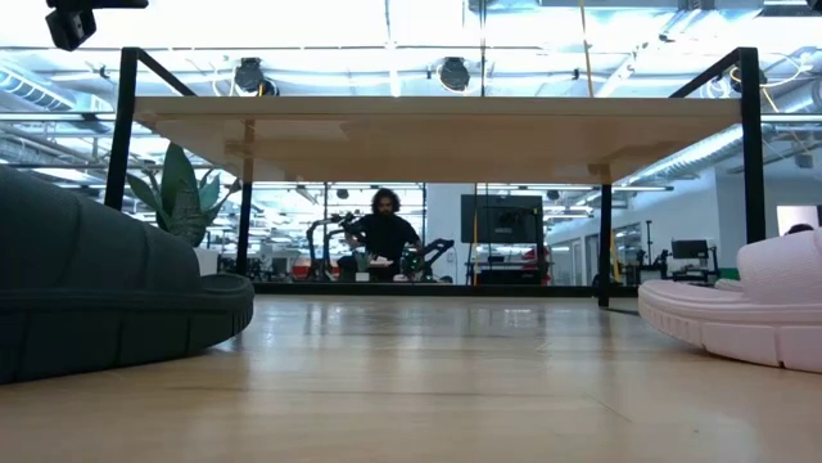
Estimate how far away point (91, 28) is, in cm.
49.6
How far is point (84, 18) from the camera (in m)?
0.498
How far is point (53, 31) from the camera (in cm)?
45.7
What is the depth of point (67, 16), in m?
0.468
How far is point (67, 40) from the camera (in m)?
0.464
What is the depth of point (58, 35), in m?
0.460
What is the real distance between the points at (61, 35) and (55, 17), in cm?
2.0
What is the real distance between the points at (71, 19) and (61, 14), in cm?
1.1
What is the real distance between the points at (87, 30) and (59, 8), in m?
0.035
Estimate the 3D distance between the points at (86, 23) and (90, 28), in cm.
1.2
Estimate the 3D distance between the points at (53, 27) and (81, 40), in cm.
3.0
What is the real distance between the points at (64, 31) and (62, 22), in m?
0.009
